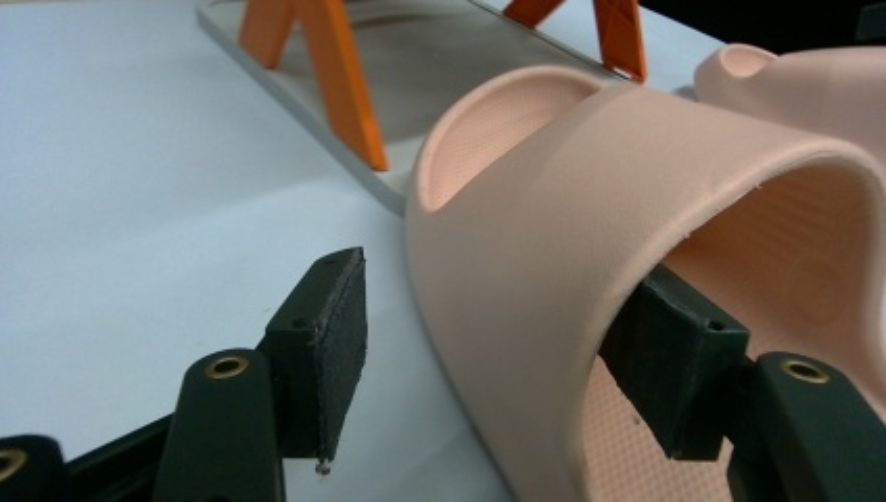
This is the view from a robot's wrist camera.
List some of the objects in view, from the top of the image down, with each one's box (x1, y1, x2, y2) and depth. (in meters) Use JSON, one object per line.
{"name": "pink slide sandal", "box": [694, 44, 886, 165], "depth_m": 0.268}
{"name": "pink slide sandal", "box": [405, 67, 886, 502], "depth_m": 0.111}

